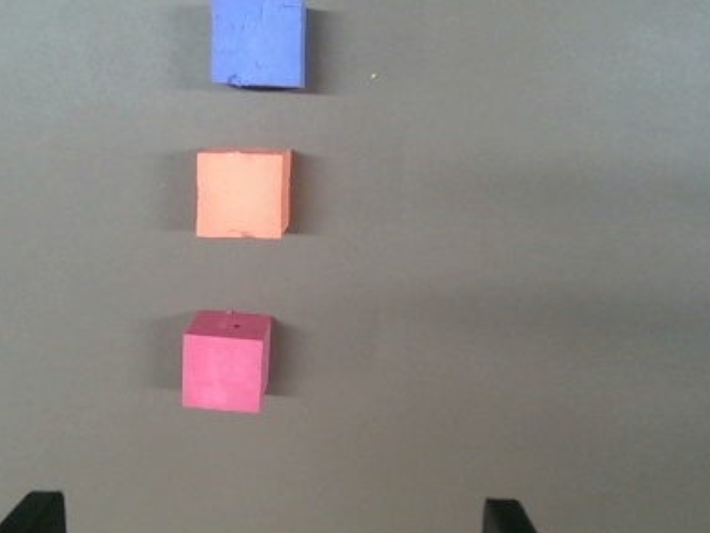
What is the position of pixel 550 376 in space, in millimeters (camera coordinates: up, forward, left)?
(-92, 596, -162)

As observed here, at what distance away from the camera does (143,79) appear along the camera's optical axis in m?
0.535

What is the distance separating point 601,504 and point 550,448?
0.072 m

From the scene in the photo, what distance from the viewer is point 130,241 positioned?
0.564 meters

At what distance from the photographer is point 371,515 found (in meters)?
0.624

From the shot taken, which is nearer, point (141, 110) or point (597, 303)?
point (141, 110)

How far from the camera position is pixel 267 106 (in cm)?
54.2

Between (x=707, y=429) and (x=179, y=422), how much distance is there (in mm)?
448

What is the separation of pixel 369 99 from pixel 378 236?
0.107 m

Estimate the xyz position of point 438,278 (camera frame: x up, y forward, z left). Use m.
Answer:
(-0.010, 0.575, -0.067)

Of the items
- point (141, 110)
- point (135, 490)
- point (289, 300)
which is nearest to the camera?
point (141, 110)

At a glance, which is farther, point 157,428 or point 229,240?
point 157,428

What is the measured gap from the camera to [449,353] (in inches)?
23.21

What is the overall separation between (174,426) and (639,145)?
44.2 centimetres

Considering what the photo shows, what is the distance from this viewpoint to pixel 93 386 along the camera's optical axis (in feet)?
1.944

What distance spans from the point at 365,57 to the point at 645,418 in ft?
1.239

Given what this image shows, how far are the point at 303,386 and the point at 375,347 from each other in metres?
0.069

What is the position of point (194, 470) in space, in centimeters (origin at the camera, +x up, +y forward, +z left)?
(-17.9, 61.2, 14.1)

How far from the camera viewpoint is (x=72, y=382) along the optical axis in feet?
1.940

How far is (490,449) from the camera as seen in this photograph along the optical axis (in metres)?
0.610

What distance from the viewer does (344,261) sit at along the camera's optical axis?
0.571m

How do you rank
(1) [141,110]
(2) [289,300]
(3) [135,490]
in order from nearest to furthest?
(1) [141,110], (2) [289,300], (3) [135,490]
